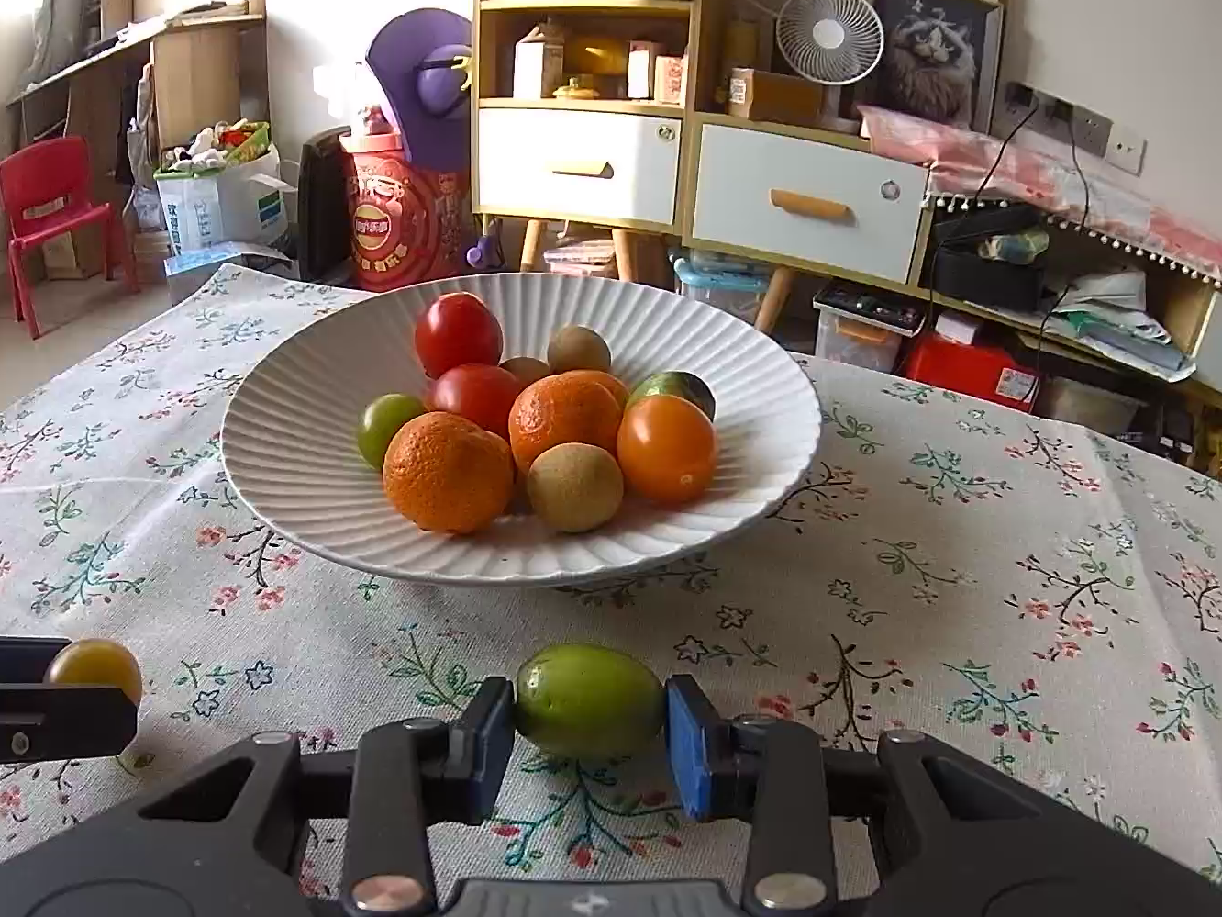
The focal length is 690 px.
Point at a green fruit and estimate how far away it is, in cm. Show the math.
Pixel: (584, 699)
Edge pixels: (589, 644), (589, 759)
Apparent size = 759 − 644 = 115 px
Real size ≈ 2.3 cm
Depth = focal length × real size / apparent size = 690 × 2.3 / 115 = 13.8 cm
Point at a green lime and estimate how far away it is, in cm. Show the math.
Pixel: (682, 385)
Edge pixels: (636, 386), (713, 398)
Apparent size = √((713 − 636)² + (398 − 386)²) = 78 px
Real size ≈ 2.6 cm
Depth = focal length × real size / apparent size = 690 × 2.6 / 78 = 23.0 cm
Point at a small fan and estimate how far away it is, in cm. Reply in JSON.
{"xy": [829, 33], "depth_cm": 83.7}
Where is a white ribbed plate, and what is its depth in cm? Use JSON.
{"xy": [289, 435], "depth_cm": 22.2}
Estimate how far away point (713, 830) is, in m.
0.148
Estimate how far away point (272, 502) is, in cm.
18.1
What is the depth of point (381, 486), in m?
0.221
